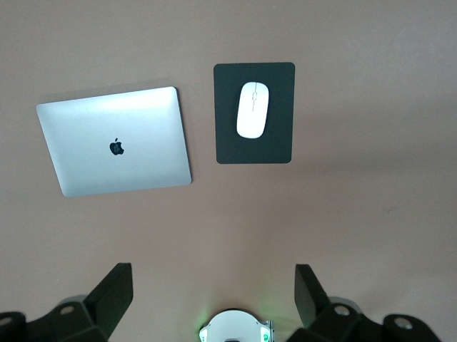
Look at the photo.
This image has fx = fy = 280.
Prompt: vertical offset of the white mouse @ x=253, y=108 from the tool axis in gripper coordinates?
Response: 15.9 cm up

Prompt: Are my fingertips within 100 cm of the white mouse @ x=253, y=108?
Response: Yes

